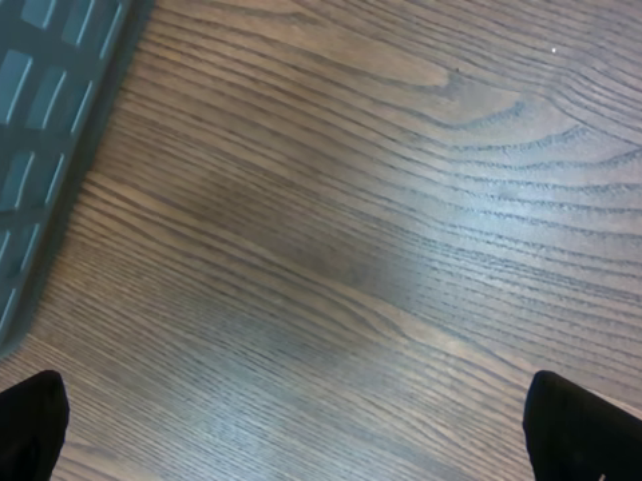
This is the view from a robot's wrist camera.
For this image, determine the depth of the surface at (246, 94).
9.2 inches.
Determine whether the surface at (442, 134) is positioned at a distance of less than 4.7 inches from the camera.
No.
Give the 3D distance separating the surface at (293, 425) and the surface at (569, 325).
6.3 inches.
If I'm looking through this camera, how far away is the surface at (293, 425)?
10.0 inches.
Let me know the depth of the surface at (569, 325).
9.4 inches.
Depth to the surface at (162, 269), please.
9.8 inches.
How far away does the surface at (518, 206) sit from the point where this was shot?
9.1 inches.
Is the surface at (528, 298) less than 7 inches from the camera?
No.
